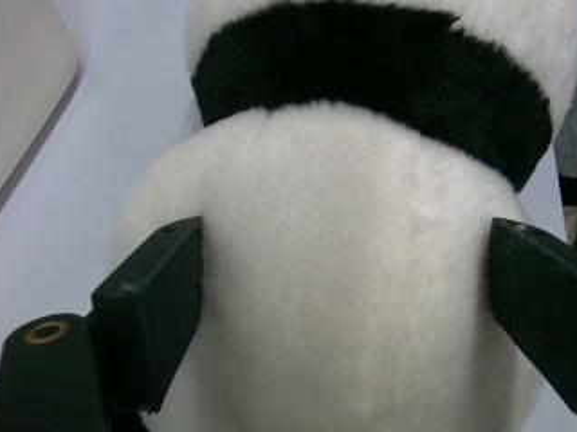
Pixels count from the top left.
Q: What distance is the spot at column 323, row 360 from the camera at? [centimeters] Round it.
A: I'd say 8 cm.
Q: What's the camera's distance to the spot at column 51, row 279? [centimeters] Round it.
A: Looks like 20 cm.
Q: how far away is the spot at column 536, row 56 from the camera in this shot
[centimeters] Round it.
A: Depth: 10 cm.
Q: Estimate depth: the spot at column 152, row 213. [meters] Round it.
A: That's 0.10 m.
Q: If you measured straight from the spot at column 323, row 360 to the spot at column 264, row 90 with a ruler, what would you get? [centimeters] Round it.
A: Around 7 cm.
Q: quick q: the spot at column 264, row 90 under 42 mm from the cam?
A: No.
